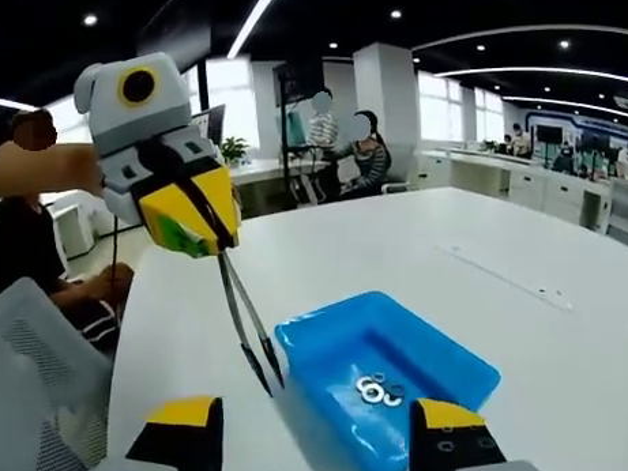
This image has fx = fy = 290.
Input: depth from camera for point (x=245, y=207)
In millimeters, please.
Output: Maybe 3367 millimeters.
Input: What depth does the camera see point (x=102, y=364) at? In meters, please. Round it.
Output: 0.26 meters from the camera.
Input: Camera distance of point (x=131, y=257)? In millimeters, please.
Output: The depth is 2725 millimeters.
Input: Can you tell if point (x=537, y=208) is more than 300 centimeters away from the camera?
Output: no
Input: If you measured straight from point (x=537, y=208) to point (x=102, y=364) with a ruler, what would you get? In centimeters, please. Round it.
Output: Best guess: 286 centimeters.
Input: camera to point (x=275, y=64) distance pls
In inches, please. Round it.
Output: 163 inches.
